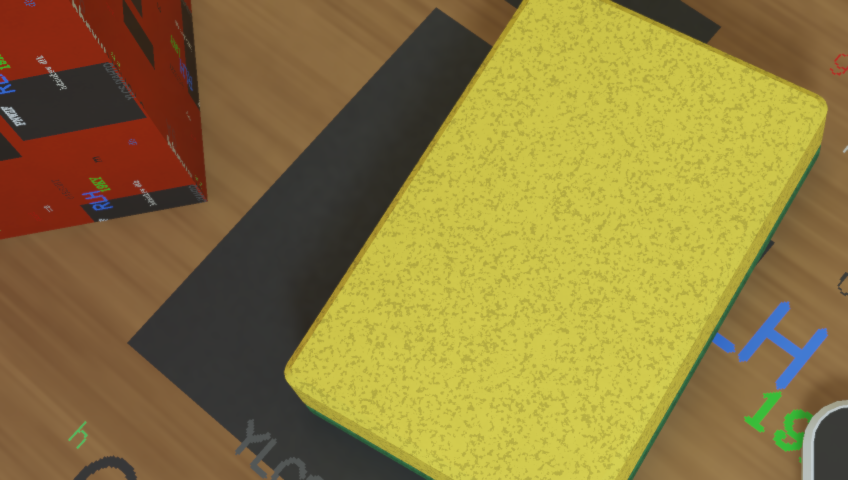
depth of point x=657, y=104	13.8 inches.
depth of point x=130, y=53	13.3 inches.
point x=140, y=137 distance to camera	13.9 inches.
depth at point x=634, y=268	13.3 inches.
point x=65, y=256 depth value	15.2 inches.
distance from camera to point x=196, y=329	14.8 inches.
